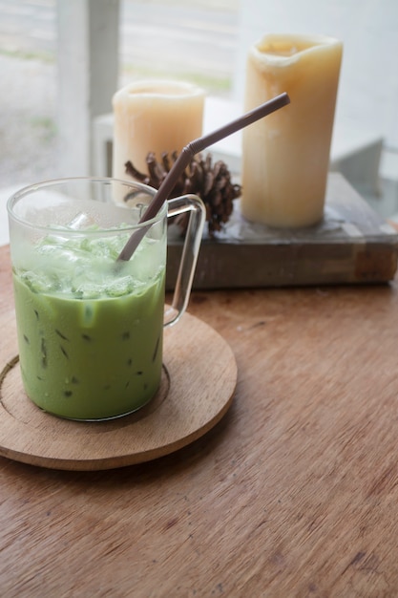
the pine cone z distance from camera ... 64.5 centimeters
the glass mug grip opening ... 8.4 centimeters
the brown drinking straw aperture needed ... 0.6 centimeters
